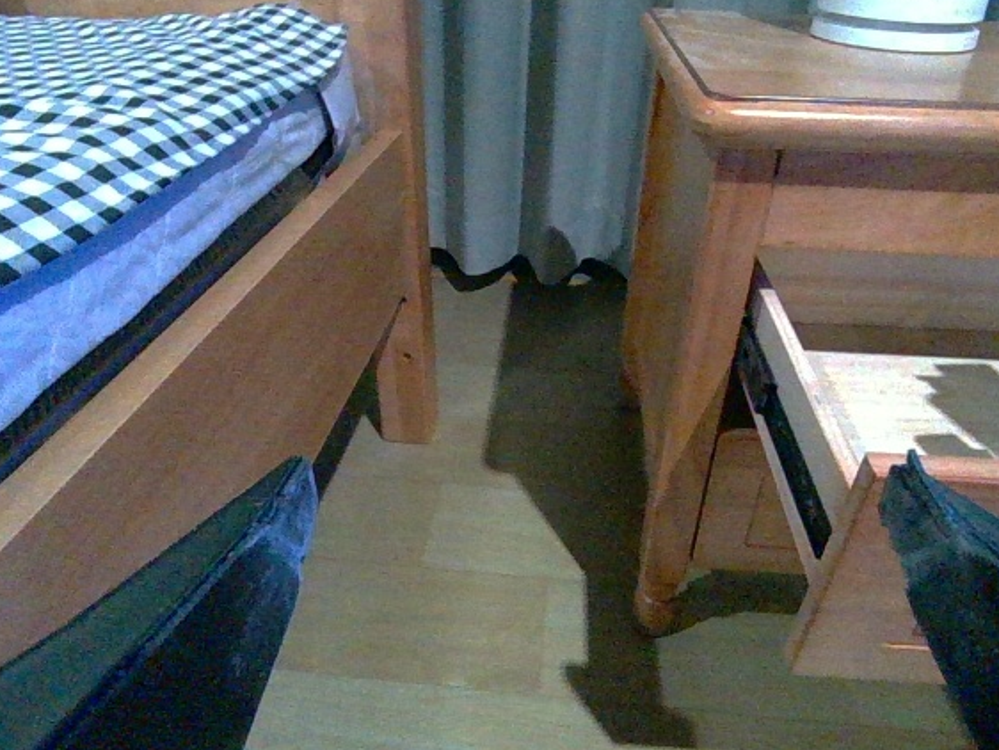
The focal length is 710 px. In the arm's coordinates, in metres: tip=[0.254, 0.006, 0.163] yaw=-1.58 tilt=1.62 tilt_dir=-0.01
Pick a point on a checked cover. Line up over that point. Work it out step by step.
Checked cover: pixel (107, 116)
Going straight down, the gripper lands: below the picture
Offset right in the picture ≈ -0.206 m
Offset up in the picture ≈ 0.259 m
Picture right, in the arm's axes = (cos(yaw), sin(yaw)) = (cos(-1.58), sin(-1.58)) = (-0.009, -1.000)
Picture up, in the arm's axes = (-sin(yaw), cos(yaw)) = (1.000, -0.009)
Move = offset right × picture right + offset up × picture up = -0.206 × (-0.009, -1.000) + 0.259 × (1.000, -0.009) = (0.261, 0.204) m
New position = tip + move = (0.254, 0.006) + (0.261, 0.204) = (0.515, 0.210) m
Length of the move = √(0.261² + 0.204²) = 0.331 m
Lined up already (within 0.02 m)? 0.331 ≥ 0.02, so no
